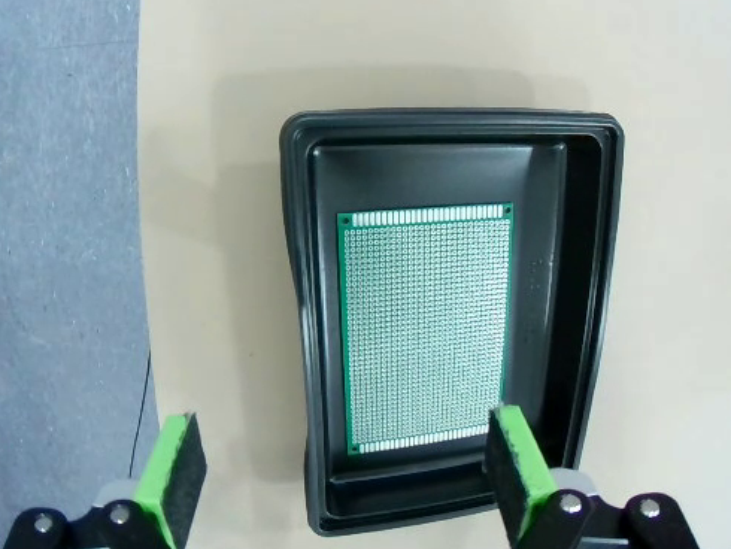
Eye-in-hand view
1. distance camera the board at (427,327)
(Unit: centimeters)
24.4
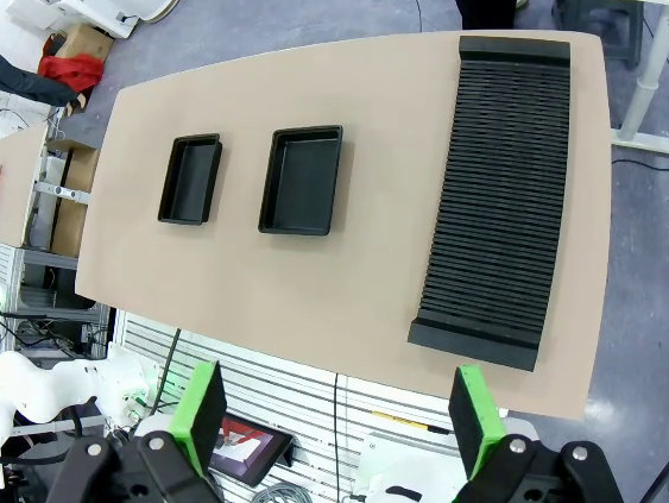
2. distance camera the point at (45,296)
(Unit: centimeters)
217.6
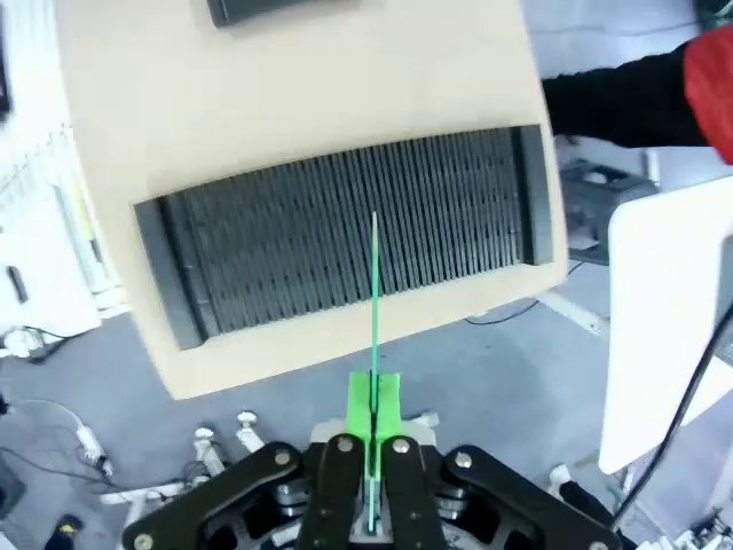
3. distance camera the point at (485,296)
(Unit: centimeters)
54.3
